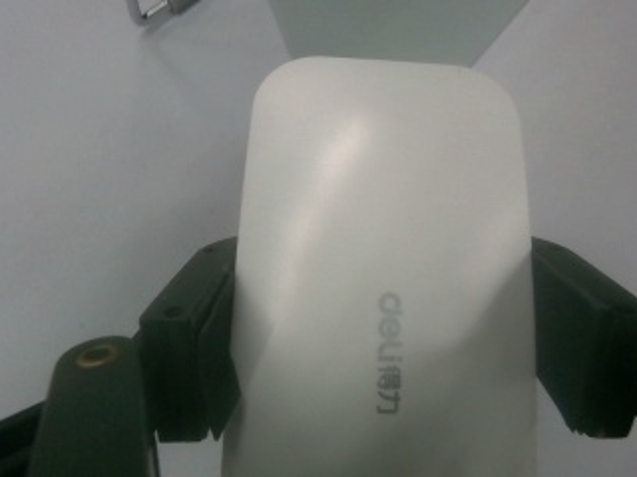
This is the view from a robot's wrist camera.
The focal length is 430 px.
[INFO] the point at column 239, row 140 or the point at column 303, row 116 farther away: The point at column 239, row 140
[INFO] the point at column 206, row 233 range from camera: 174 mm
[INFO] camera distance difference the point at column 223, row 156 vs the eraser at column 383, row 277: 107 mm
